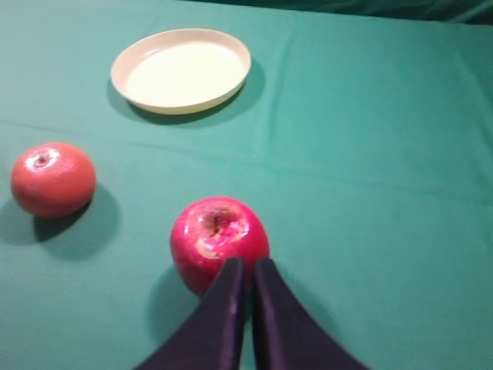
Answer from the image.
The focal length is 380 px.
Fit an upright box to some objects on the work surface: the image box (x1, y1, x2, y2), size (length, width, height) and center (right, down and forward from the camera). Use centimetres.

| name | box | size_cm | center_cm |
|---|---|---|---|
| red apple | [11, 142, 97, 218] | [7.0, 5.8, 6.2] | [-18.1, 0.2, 37.2] |

